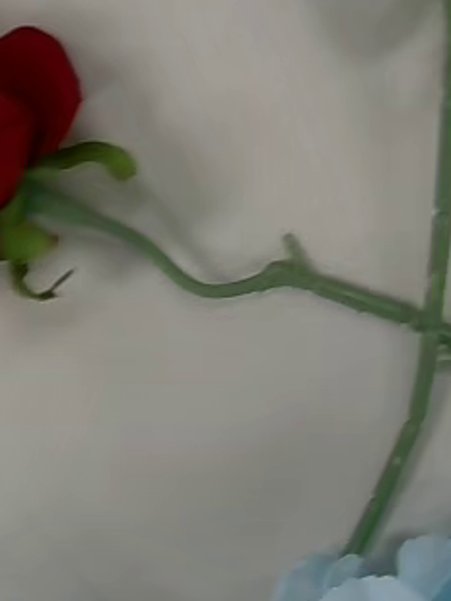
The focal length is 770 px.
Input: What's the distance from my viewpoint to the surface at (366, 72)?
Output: That's 20.2 cm.
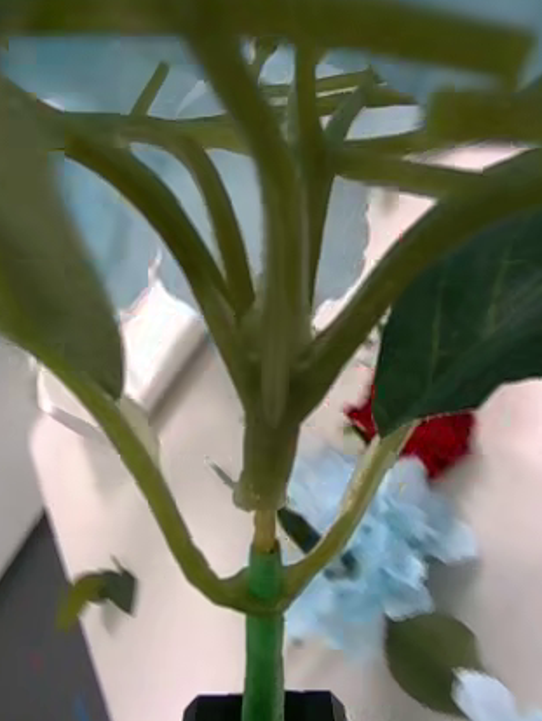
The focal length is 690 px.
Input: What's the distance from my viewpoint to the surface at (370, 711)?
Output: That's 43.5 cm.
